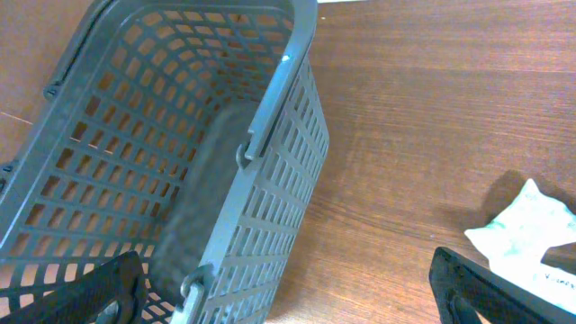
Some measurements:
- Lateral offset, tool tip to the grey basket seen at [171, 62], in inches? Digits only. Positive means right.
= -7.1
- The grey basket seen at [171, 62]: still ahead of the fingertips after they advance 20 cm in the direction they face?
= yes
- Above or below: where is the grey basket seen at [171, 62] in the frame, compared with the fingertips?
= above
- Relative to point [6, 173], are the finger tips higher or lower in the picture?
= lower
